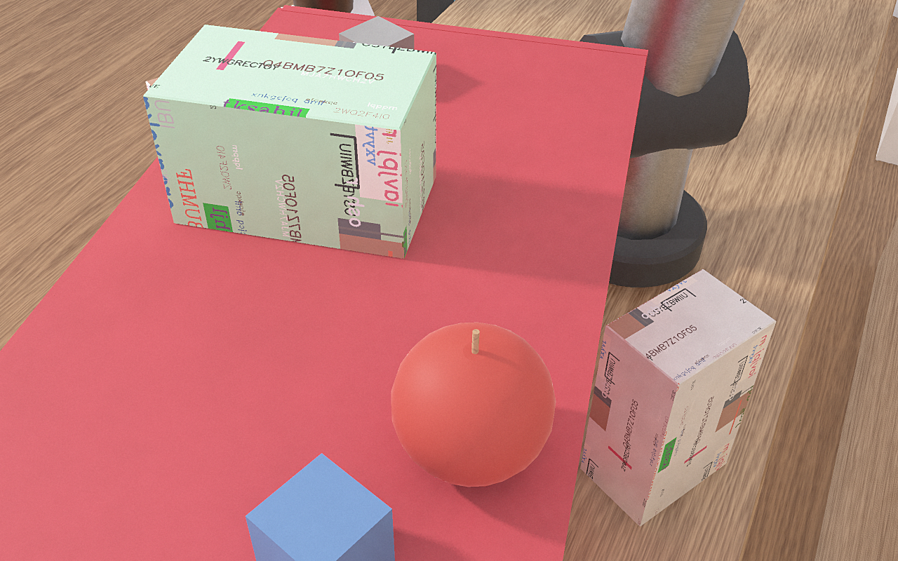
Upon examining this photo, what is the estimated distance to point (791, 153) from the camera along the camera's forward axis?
3.230 feet

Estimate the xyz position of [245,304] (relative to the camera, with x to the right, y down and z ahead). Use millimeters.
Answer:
(-94, 11, 431)

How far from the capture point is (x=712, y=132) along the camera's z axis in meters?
0.747

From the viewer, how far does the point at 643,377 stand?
57.3 cm

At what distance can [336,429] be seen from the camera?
37.8 centimetres

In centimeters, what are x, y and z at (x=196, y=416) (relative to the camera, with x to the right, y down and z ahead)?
(-10.4, 5.6, 38.3)

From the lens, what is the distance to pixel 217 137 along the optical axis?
0.429 m

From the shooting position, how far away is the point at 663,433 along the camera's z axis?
1.903 feet

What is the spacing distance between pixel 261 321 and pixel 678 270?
19.39 inches

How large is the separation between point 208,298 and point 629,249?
18.37 inches

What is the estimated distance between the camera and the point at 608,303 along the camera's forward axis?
32.04 inches

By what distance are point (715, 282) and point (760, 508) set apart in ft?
3.654

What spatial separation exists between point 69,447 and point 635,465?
376mm

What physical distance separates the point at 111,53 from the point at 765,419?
2.449 m

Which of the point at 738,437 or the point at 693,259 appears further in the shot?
the point at 693,259

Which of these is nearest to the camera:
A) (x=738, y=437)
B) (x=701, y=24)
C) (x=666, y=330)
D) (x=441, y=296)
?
(x=441, y=296)

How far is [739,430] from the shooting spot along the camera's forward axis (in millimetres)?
713

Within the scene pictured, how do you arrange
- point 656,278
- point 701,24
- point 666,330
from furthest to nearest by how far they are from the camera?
point 656,278, point 701,24, point 666,330

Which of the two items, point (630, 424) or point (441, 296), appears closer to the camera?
point (441, 296)

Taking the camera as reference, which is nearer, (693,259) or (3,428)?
(3,428)

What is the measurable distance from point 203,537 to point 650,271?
0.549 metres

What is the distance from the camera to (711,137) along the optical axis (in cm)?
75.2

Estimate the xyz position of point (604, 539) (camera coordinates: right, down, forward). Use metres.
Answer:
(0.107, 0.178, 0.642)
